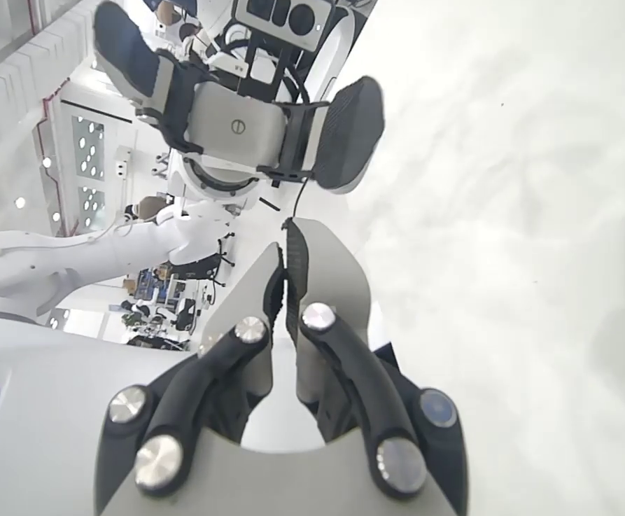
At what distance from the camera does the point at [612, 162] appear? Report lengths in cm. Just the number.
19.0

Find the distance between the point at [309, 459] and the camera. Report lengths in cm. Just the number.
6.2

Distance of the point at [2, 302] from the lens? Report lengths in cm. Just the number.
40.7

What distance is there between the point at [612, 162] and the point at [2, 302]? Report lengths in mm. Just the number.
651

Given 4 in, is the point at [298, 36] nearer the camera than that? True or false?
false

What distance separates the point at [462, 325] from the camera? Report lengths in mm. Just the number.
254

